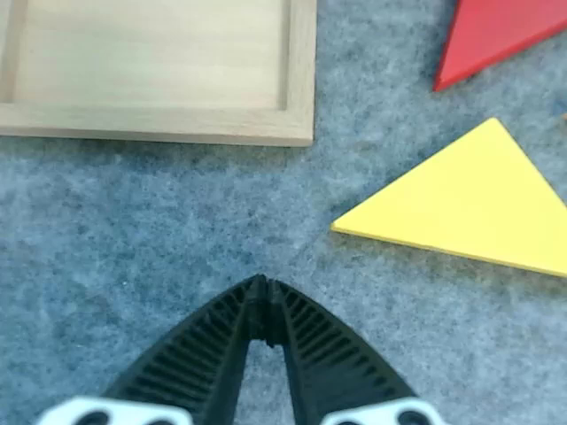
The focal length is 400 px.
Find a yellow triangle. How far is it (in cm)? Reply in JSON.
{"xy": [464, 206], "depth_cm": 13.7}
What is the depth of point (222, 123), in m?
0.14
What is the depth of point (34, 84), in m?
0.15
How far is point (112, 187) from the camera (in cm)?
14.4
